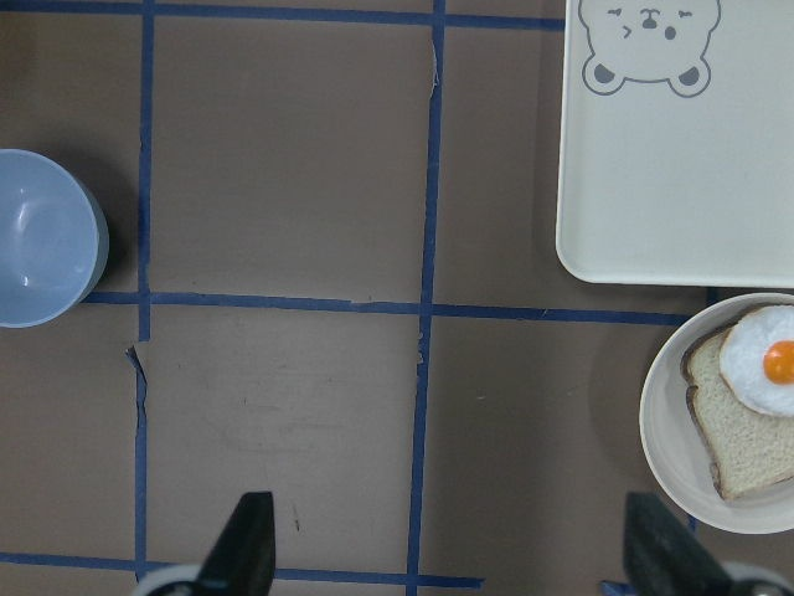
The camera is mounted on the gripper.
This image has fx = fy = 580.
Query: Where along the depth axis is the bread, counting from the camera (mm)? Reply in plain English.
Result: The bread sits about 474 millimetres away.
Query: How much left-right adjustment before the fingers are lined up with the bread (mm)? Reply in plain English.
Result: 273 millimetres right, approximately.
